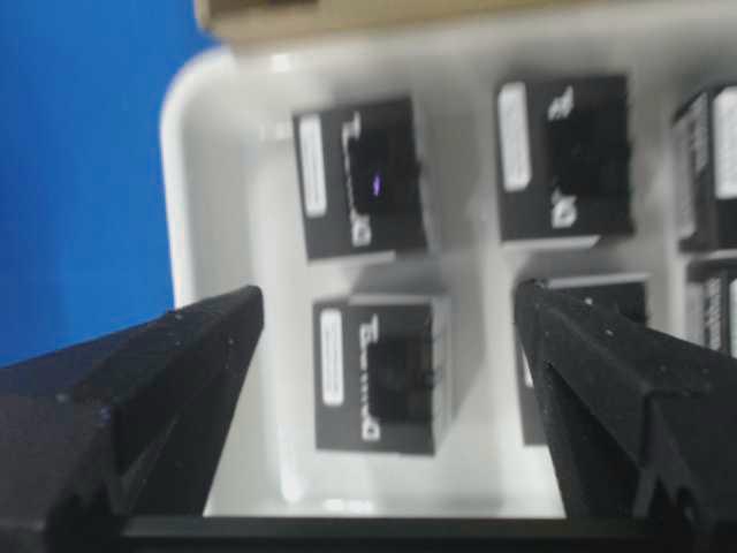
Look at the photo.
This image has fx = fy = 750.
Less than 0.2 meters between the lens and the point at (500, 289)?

no

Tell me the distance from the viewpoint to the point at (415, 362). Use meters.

It's 0.27 meters away.

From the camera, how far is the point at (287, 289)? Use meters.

Close to 0.34 meters.

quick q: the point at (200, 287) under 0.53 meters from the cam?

yes

